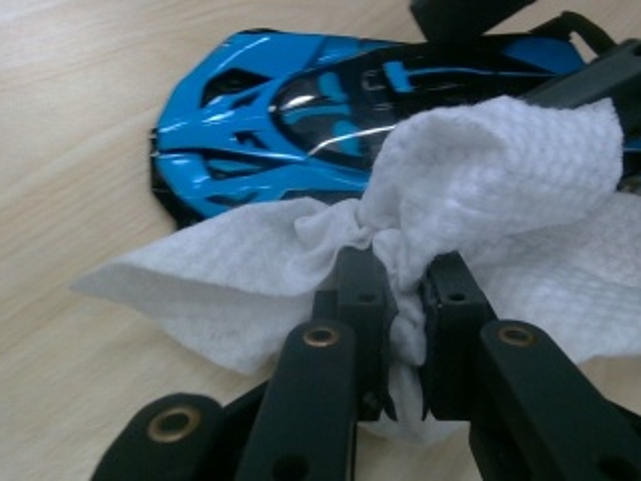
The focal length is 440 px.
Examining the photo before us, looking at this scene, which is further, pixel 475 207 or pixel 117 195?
pixel 117 195

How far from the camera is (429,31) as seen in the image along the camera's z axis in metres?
0.129

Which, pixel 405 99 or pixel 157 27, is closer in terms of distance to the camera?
pixel 405 99

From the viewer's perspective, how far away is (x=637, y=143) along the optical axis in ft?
0.376

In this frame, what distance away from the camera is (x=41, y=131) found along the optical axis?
12.9 centimetres

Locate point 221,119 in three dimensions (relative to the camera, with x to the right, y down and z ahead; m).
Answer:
(-0.025, -0.031, 0.113)

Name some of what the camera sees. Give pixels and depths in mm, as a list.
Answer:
- car (269, 111): 114 mm
- bunched white wet wipe (499, 171): 66 mm

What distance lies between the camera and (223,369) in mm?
100

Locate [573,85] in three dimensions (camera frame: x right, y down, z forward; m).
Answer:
(0.052, -0.032, 0.086)

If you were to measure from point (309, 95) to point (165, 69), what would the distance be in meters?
0.061

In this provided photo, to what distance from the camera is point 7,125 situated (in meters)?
0.128

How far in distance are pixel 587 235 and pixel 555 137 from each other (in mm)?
32

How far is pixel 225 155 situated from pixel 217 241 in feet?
0.118

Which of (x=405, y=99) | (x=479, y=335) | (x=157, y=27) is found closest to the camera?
(x=479, y=335)

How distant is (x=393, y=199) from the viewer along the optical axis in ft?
0.253

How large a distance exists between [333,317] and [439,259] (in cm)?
2.1

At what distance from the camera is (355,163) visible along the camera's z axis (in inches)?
4.20

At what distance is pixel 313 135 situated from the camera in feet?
0.362
